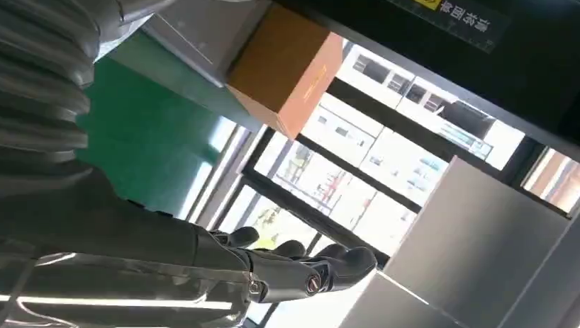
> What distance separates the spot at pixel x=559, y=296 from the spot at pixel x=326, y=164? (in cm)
About 201.0 cm
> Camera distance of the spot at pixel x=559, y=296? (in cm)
About 218.2 cm
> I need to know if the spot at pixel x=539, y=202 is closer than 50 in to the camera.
No
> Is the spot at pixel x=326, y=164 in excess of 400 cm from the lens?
No
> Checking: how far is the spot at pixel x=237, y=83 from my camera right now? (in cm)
About 49.3 cm
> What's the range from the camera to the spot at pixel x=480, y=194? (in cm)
About 249.7 cm
